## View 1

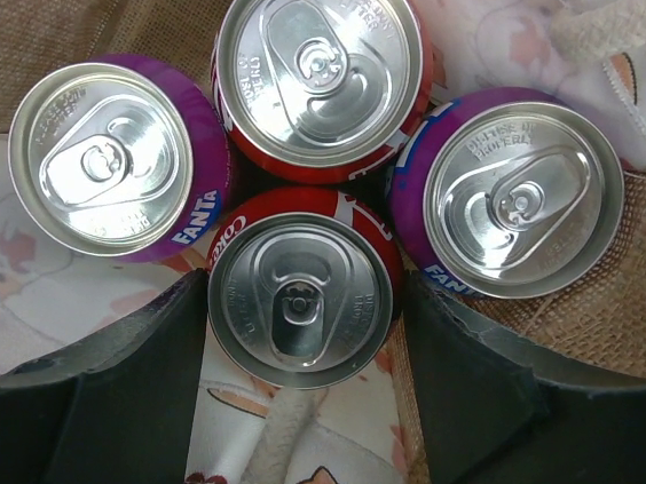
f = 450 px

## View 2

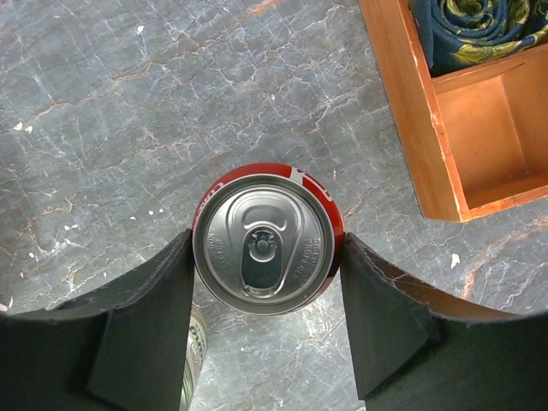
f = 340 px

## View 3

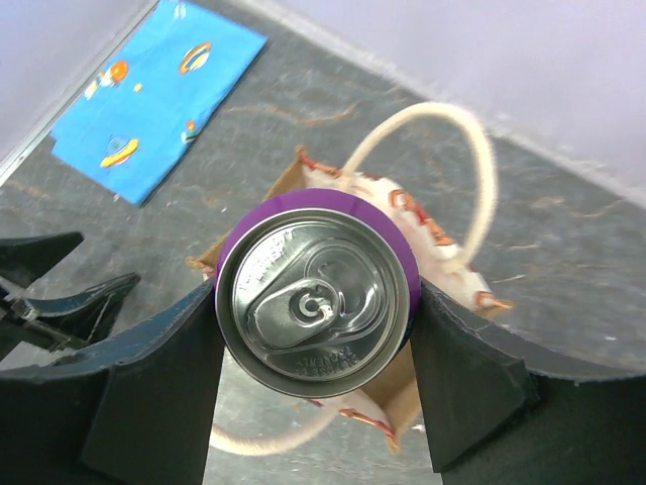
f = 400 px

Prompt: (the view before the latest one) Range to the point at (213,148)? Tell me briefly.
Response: 0.242 m or so.

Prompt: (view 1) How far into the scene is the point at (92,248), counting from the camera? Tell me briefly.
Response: 0.126 m or so.

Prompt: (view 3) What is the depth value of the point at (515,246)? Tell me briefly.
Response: Close to 0.451 m.

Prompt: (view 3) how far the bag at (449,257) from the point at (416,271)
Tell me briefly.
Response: Around 0.211 m.

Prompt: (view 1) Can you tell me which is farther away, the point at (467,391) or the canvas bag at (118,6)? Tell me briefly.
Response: The canvas bag at (118,6).

